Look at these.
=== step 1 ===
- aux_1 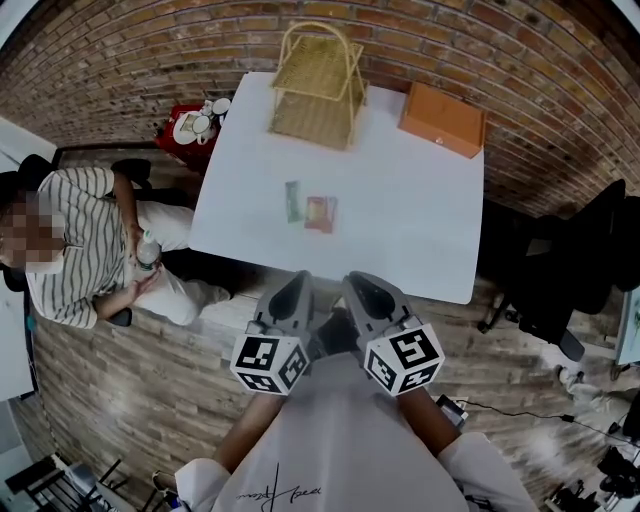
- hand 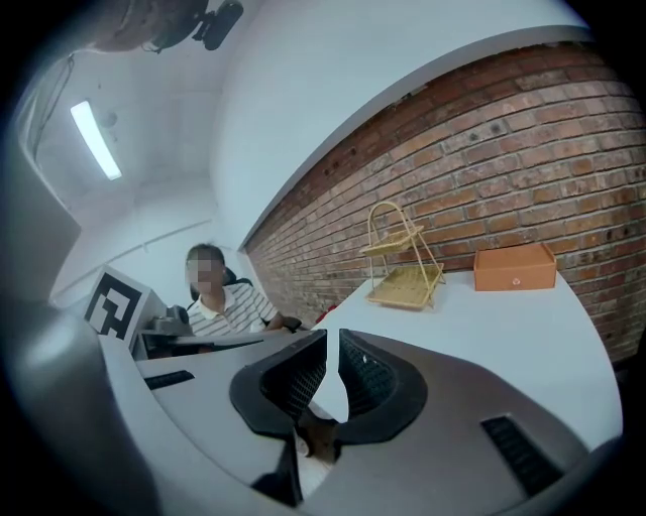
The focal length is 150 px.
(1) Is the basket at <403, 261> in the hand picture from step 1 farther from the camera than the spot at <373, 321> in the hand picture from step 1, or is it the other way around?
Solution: the basket at <403, 261> in the hand picture from step 1
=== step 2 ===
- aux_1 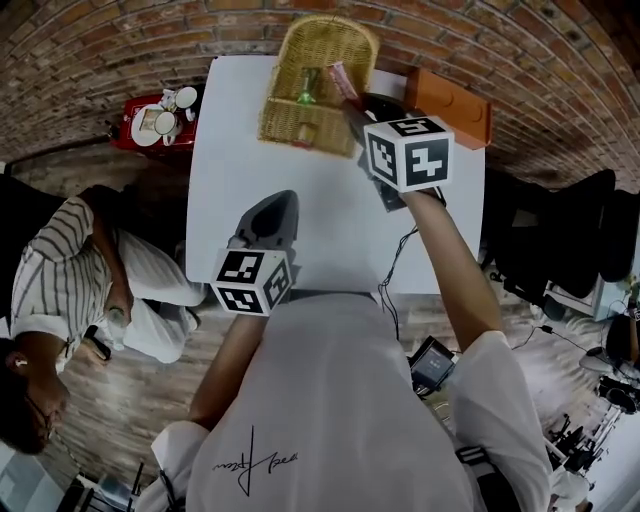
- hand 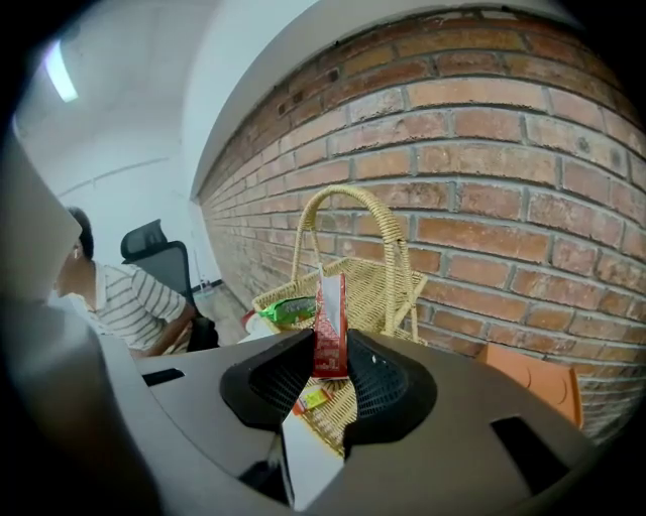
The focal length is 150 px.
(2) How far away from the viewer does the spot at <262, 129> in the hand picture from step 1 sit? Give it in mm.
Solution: 776mm
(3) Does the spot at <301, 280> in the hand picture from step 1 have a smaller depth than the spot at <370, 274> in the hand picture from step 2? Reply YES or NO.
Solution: NO
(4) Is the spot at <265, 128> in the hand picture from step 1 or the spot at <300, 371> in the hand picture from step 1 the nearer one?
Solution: the spot at <300, 371> in the hand picture from step 1
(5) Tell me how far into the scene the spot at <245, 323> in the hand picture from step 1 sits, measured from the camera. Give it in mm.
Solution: 717mm
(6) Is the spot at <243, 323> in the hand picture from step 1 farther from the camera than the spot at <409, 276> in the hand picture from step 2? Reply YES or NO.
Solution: YES
